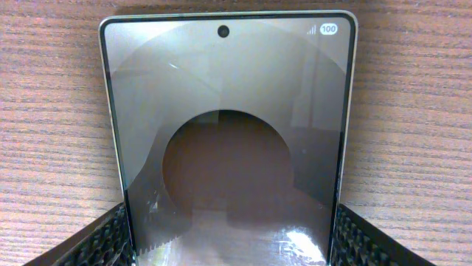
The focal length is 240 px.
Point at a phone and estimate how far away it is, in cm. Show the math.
Location: (230, 81)
Edge pixels: (114, 141), (346, 137)
Span in the image = √((346 − 114)² + (141 − 137)²) = 232 px
Actual span ≈ 8.2 cm
Distance = focal length × actual span / span in the image = 240 × 8.2 / 232 = 8.5 cm
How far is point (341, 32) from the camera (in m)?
0.074
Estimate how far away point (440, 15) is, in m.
0.077
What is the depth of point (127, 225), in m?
0.095
